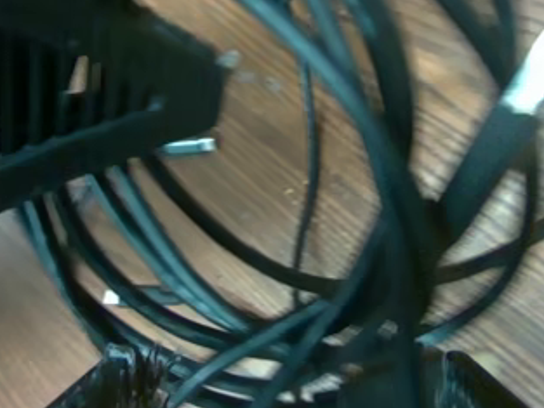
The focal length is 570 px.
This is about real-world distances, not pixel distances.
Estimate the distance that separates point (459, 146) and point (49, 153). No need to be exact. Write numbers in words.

seven inches

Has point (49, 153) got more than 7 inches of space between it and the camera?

no

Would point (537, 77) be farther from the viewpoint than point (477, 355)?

no

